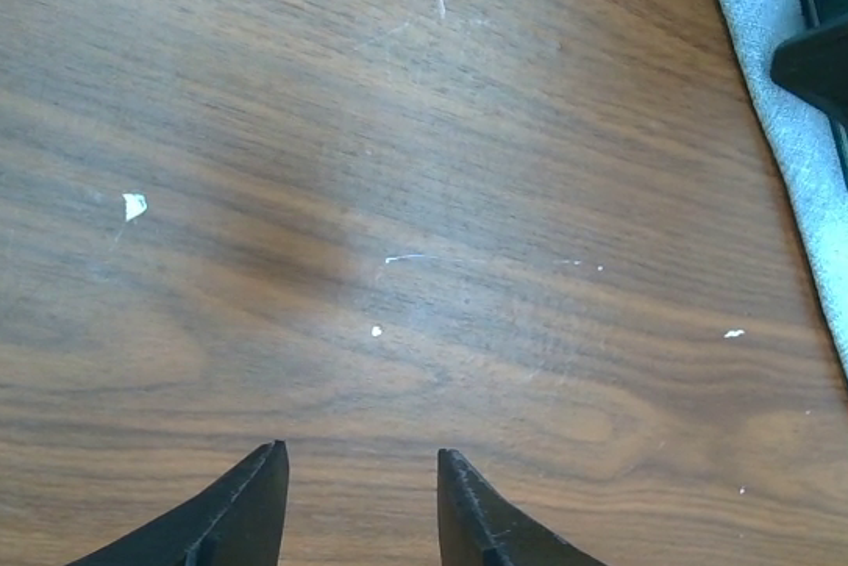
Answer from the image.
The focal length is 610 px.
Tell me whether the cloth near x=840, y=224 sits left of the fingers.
no
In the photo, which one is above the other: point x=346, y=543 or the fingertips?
the fingertips
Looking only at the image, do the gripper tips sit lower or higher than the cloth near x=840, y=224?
lower
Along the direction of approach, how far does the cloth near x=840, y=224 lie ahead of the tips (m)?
0.115
